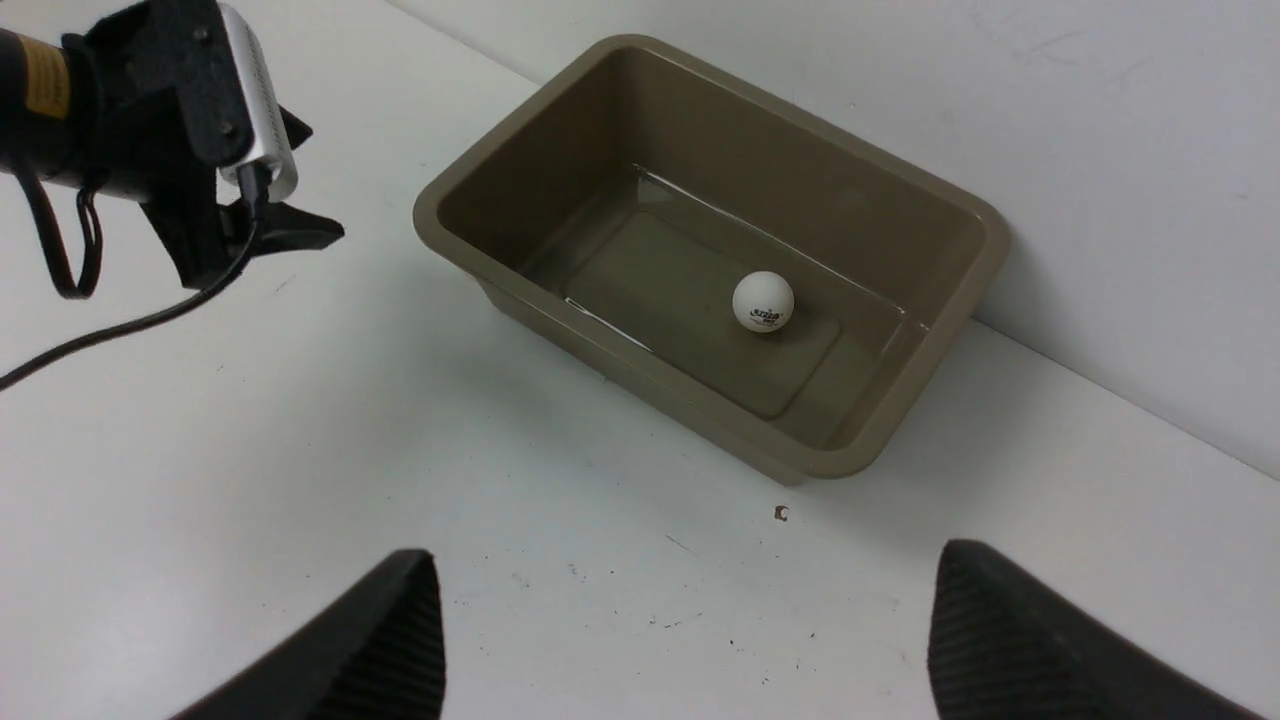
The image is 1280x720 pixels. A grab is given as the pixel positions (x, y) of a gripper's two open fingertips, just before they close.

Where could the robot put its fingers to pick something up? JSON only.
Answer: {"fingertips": [[747, 270], [755, 365]]}

